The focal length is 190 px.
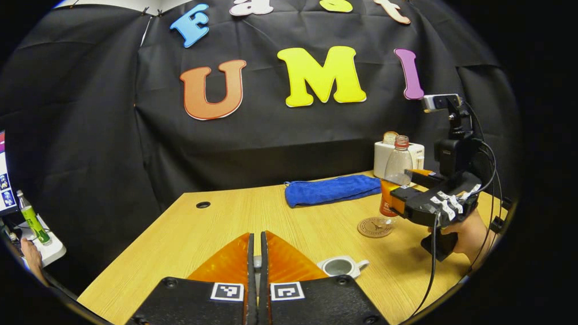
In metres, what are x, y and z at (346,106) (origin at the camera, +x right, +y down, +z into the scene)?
(0.242, -0.255, 0.696)

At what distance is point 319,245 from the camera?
1.160 ft

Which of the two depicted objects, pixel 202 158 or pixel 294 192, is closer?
pixel 294 192

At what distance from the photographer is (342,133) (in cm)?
71.0

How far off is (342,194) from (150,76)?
1.030 m

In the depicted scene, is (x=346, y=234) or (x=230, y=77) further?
(x=230, y=77)

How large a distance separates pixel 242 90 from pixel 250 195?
0.476 m

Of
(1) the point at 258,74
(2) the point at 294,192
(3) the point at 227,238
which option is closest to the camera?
(3) the point at 227,238

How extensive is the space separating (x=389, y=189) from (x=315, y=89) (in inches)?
21.80

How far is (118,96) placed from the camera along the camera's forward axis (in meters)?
0.499

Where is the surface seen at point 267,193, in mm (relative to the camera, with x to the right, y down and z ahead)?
(-78, 131, 675)

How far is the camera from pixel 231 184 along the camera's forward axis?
0.737 meters

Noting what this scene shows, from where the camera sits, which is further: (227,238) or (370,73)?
(370,73)

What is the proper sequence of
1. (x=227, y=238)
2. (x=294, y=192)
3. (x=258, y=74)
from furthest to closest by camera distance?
(x=258, y=74) > (x=294, y=192) > (x=227, y=238)

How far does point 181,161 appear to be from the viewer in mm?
704

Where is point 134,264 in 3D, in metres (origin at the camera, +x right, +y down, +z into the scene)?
(-0.308, 0.253, 0.218)

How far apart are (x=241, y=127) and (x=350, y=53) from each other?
62.2 centimetres

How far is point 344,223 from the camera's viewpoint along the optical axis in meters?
0.434

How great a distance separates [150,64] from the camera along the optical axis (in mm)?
594

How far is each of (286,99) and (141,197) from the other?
0.821 metres

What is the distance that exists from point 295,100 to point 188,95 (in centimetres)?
46.9

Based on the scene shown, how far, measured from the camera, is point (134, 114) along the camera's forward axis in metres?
0.606

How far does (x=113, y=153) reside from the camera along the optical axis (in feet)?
1.625
